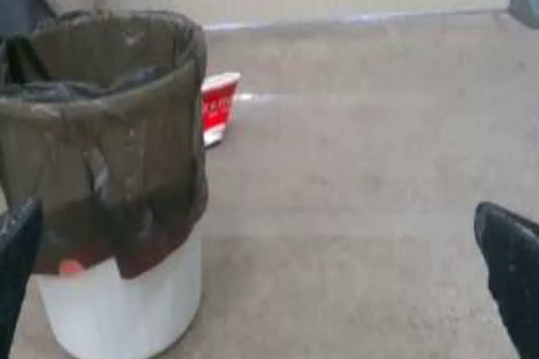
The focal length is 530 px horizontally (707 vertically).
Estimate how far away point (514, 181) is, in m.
0.787
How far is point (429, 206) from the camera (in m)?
0.760
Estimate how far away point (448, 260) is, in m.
0.665
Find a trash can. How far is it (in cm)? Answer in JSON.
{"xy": [90, 101], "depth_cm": 44.3}
